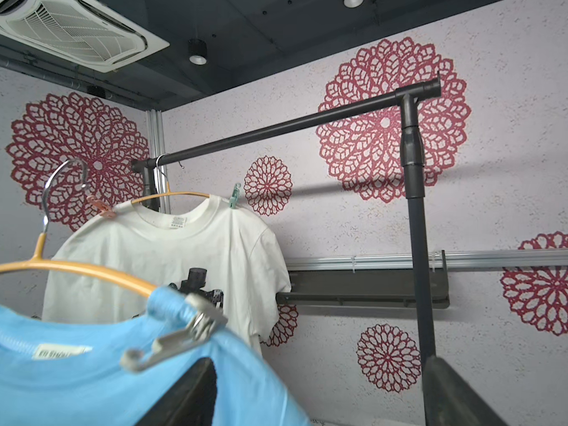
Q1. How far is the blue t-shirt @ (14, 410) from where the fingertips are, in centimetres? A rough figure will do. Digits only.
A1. 26

